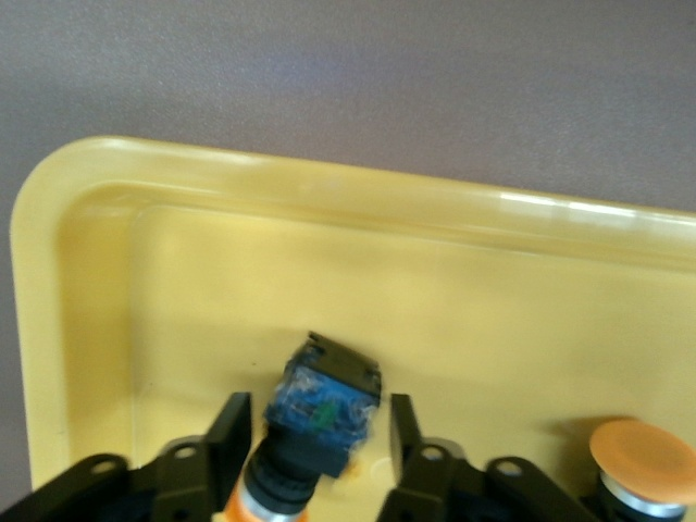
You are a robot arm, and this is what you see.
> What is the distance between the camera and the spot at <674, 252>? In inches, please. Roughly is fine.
6 in
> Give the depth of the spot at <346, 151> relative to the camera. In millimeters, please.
152 mm
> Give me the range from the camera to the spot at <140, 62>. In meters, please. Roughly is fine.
0.14 m
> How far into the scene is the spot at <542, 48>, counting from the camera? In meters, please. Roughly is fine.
0.14 m
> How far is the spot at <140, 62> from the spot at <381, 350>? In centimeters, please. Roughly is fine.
14 cm
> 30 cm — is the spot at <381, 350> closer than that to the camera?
yes
